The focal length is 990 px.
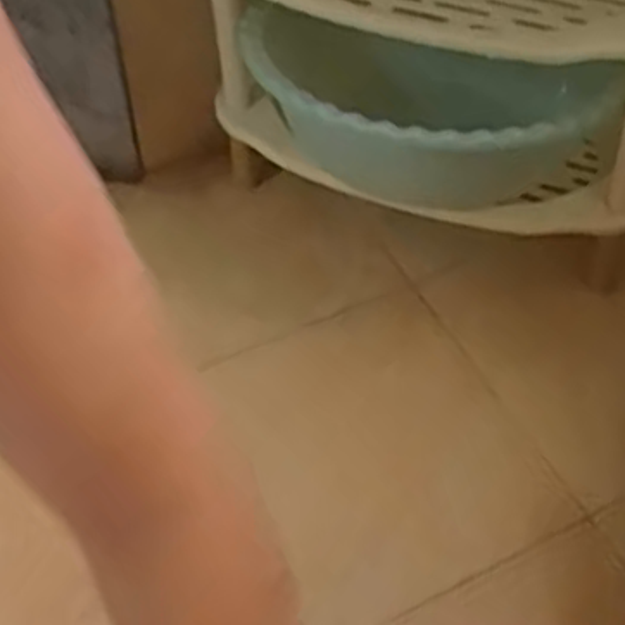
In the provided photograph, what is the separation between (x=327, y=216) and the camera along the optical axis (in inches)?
42.27

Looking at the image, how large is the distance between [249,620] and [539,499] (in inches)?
21.00

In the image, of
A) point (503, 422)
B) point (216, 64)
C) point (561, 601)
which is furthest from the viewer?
point (216, 64)

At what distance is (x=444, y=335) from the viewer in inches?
37.86

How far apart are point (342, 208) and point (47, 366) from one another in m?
0.800

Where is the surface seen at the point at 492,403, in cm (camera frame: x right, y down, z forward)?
(16.4, 8.2, 90.3)

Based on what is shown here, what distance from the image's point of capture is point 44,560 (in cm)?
90.7

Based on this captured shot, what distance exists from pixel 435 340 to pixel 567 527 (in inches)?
8.80

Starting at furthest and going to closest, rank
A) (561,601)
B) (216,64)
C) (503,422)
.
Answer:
(216,64) → (503,422) → (561,601)

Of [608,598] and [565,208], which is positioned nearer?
[608,598]

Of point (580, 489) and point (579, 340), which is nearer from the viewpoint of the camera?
point (580, 489)

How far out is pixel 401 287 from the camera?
1.006 metres

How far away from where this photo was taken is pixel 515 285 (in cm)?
99.1

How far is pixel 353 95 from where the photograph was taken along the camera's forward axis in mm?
1043

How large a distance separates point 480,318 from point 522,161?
0.168 meters

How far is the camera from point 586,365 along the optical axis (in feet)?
3.006

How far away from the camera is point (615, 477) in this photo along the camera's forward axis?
2.756 feet

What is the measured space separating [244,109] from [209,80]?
0.046m

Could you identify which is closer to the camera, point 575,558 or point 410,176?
point 575,558

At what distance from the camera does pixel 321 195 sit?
1081mm

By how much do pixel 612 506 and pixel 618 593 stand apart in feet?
0.246

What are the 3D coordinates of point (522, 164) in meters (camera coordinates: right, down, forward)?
(0.213, -0.150, 0.988)

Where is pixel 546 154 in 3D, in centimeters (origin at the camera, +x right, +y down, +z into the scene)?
(24.0, -16.2, 99.7)
